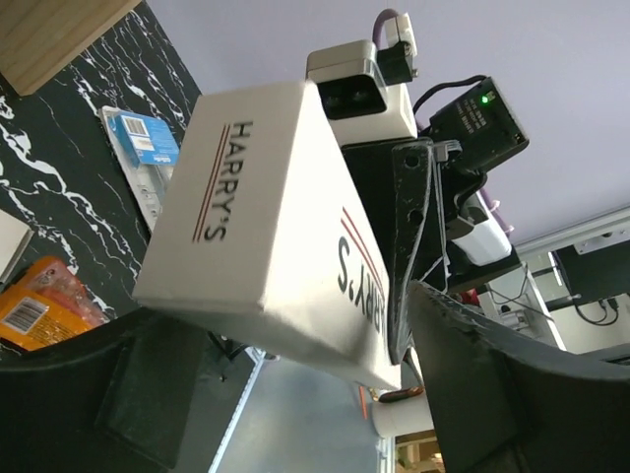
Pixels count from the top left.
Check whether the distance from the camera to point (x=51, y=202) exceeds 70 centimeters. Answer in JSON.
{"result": false}
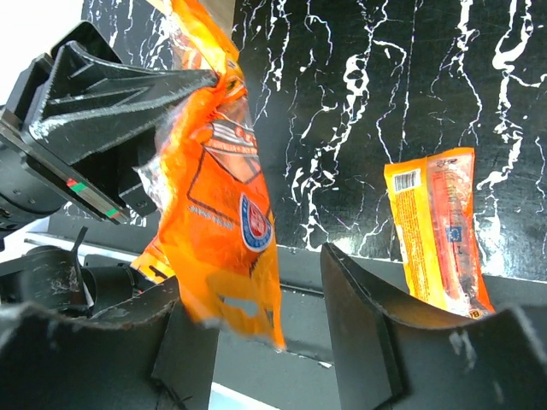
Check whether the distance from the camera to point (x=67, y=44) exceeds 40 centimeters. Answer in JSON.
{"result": false}
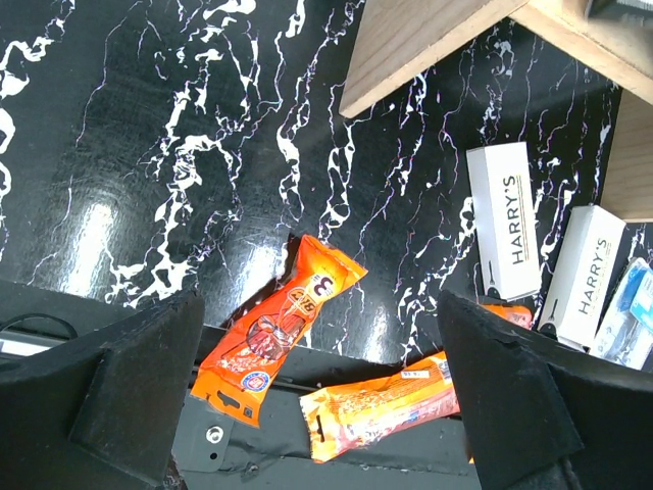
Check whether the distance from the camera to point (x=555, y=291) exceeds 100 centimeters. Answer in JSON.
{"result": false}
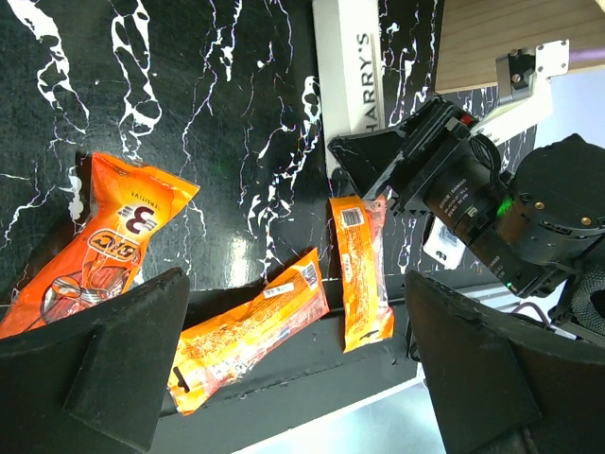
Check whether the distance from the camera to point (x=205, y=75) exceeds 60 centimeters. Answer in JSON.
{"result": false}
